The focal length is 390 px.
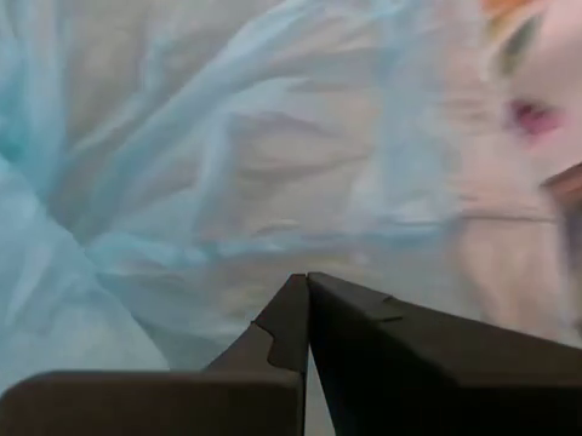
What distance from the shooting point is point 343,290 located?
89mm

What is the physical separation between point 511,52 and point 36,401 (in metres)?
1.13

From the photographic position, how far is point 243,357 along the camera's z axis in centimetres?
6.2

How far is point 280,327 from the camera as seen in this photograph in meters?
0.07

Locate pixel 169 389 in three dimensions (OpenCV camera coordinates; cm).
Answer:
(-1.1, 1.6, 3.5)

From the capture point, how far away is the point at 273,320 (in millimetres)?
76

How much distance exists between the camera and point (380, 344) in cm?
6.5

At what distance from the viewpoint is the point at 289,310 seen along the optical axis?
0.264 ft

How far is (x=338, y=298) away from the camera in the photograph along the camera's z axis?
82 mm

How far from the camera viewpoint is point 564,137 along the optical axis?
913 mm

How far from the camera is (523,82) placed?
0.96 meters

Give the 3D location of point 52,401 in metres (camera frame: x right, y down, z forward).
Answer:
(-0.022, 0.017, 0.034)

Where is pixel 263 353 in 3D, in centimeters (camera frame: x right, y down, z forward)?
(-0.5, 2.2, 6.4)
